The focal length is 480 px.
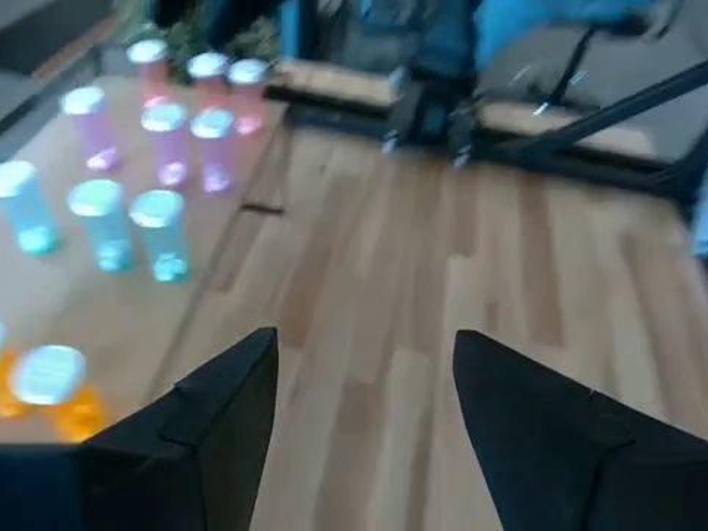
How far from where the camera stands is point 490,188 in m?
0.679

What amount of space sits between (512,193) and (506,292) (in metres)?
0.187

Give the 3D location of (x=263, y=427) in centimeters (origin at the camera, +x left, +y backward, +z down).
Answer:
(1.7, -8.8, 3.0)

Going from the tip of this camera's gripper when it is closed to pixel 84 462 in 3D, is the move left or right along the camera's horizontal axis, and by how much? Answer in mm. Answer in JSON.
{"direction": "left", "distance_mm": 25}

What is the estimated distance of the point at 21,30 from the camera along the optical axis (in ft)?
8.039

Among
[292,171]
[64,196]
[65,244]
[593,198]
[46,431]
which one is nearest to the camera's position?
[46,431]

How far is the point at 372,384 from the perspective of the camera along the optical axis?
456mm

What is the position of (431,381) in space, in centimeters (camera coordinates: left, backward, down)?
(-7.4, -46.5, 11.2)

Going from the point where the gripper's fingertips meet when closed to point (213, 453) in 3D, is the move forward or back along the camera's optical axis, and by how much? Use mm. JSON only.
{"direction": "back", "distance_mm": 48}

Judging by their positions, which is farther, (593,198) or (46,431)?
(593,198)

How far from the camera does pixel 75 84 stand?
2.177 meters

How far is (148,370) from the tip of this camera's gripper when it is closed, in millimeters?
215

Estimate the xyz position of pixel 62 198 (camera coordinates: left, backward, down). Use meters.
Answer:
(0.227, -0.360, -0.052)

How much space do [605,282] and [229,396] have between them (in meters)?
0.605

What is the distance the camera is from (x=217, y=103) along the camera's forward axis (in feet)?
1.414

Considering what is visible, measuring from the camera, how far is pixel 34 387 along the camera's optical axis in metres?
0.200

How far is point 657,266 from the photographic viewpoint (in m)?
0.613

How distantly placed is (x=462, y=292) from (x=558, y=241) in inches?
6.73

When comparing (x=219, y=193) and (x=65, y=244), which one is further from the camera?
(x=219, y=193)

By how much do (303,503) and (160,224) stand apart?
0.248 m

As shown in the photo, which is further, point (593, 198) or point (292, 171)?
point (593, 198)

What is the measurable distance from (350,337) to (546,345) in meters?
0.208

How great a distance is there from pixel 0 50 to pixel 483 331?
2848 millimetres

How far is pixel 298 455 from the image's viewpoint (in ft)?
1.321

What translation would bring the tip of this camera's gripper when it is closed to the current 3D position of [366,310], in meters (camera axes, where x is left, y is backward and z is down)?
(-0.008, -0.403, 0.028)

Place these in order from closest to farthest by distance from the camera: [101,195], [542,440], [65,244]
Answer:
[542,440]
[101,195]
[65,244]

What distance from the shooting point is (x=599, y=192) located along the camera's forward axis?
70.5cm
